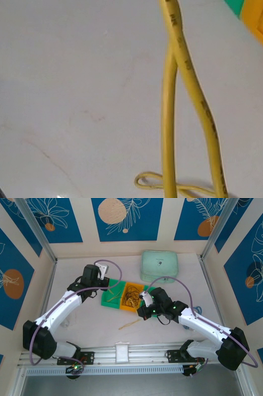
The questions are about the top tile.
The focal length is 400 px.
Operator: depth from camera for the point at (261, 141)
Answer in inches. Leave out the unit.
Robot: 9.4
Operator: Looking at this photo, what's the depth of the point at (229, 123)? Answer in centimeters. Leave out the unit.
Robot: 25.3
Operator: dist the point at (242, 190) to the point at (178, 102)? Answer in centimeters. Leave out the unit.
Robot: 7.6
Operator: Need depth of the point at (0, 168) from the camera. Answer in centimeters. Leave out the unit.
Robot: 36.0
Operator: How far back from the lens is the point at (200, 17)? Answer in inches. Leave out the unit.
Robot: 11.4
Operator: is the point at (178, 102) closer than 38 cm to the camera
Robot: Yes
